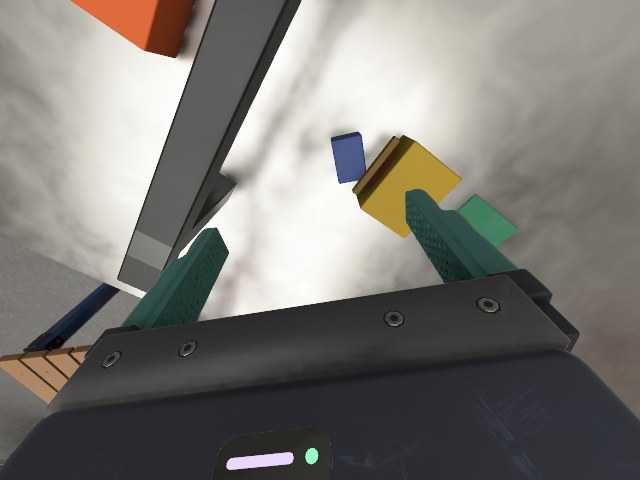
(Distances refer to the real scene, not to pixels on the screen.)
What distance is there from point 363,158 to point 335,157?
0.103 feet

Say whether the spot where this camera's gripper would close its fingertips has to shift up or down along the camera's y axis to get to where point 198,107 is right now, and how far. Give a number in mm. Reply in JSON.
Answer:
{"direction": "up", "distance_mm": 66}

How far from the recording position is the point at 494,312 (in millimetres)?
55

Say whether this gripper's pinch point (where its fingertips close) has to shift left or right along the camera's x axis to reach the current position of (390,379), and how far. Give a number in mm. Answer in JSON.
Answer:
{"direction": "right", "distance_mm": 18}

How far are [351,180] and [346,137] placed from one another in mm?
48

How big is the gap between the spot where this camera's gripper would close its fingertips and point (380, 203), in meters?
0.158

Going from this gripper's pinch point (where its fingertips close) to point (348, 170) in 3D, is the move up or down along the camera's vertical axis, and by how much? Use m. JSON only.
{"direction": "up", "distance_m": 0.070}

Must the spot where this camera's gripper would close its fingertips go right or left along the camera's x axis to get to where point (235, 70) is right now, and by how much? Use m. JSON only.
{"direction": "left", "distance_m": 0.040}

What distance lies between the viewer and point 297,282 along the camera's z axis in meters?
0.411

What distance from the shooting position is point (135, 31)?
0.696 ft

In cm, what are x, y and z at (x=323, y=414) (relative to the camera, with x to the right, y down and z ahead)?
(0.1, 3.0, 4.4)

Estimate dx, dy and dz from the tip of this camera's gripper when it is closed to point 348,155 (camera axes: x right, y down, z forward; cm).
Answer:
(3.7, -8.5, 13.2)

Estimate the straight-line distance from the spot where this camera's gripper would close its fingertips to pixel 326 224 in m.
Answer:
0.207

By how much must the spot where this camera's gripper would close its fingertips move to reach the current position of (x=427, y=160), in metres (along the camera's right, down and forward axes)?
(0.117, -0.073, 0.112)

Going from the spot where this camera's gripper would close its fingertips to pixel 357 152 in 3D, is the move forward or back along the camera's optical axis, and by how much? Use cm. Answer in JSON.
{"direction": "forward", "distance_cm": 13.0}

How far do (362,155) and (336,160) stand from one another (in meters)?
0.029

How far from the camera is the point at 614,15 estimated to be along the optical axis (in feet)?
0.798

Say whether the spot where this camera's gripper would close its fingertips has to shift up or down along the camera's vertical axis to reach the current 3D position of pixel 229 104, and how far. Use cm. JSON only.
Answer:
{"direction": "up", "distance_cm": 6.7}

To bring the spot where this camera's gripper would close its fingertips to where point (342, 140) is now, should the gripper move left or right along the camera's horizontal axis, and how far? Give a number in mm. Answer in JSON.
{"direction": "right", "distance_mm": 30}

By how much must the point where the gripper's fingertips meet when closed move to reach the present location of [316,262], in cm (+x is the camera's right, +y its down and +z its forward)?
(0.0, 4.4, 23.9)
